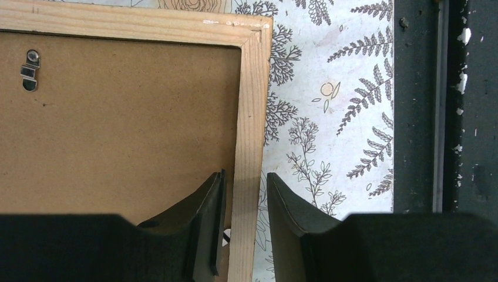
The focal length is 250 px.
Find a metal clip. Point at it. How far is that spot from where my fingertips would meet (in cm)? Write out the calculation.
Where the fingertips would meet: pixel (246, 175), depth ≈ 14.9 cm
Metal clip: pixel (28, 69), depth ≈ 13.8 cm
Forward = object depth - fingertip depth = 13.8 - 14.9 = -1.1 cm
Right of the fingertips ≈ -12.0 cm
Down from the fingertips ≈ -6.0 cm
Distance = √(forward² + right² + down²) = √((-1.1)² + (-12.0)² + (-6.0)²) = 13.5 cm
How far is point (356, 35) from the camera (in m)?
0.14
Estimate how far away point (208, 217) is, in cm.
9.0
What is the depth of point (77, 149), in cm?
15.0
